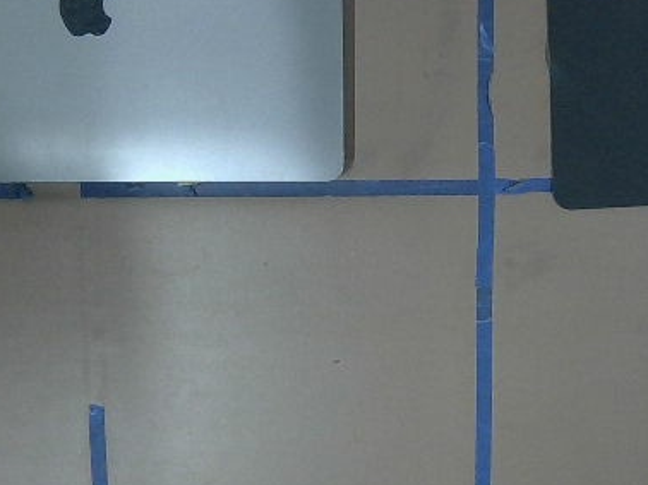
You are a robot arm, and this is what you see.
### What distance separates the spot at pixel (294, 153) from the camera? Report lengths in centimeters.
48.7 centimeters

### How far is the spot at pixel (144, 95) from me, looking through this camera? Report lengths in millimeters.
491 millimeters

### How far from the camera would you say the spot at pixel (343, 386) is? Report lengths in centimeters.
50.8 centimeters

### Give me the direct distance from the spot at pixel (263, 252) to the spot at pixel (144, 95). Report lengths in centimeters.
11.8 centimeters

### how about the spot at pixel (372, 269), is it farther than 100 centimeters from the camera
no

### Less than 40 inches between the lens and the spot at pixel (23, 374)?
yes

